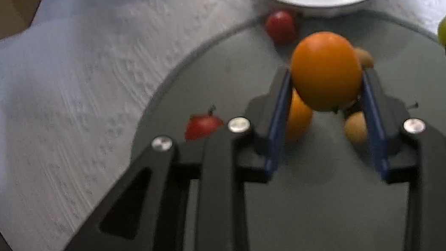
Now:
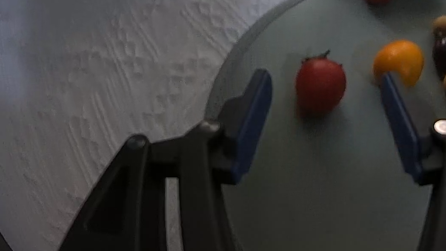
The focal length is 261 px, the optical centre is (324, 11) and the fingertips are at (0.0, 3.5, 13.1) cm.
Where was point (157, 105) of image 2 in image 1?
[100, 154]
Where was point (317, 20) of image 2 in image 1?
[221, 67]
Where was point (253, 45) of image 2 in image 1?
[166, 96]
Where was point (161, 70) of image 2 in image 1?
[101, 124]
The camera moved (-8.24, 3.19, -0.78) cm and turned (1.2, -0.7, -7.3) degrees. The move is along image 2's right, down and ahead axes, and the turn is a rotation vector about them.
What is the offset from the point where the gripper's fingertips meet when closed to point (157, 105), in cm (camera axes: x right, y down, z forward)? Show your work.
Match in image 1: (100, 154)
Lens distortion: too large to triangulate
Depth ≈ 13.1 cm
Right of the camera ≈ -10.4 cm
Down from the camera ≈ 5.9 cm
Offset = (right, down, depth) - fingertips = (-10.4, 5.9, 13.1) - (0.0, 3.5, 13.1) = (-10.4, 2.4, 0.0) cm
Would closing now pinch that exact spot? no
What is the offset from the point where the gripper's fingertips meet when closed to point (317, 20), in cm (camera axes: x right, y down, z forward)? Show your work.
Match in image 1: (221, 67)
Lens distortion: too large to triangulate
Depth ≈ 20.7 cm
Right of the camera = (x - centre x) · depth / focal length = (317 - 324) · 20.7 / 261 = -0.6 cm
Down from the camera = (y - centre y) · depth / focal length = (20 - 11) · 20.7 / 261 = 0.7 cm
Offset = (right, down, depth) - fingertips = (-0.6, 0.7, 20.7) - (0.0, 3.5, 13.1) = (-0.6, -2.8, 7.6) cm
Would closing now pinch that exact spot? no
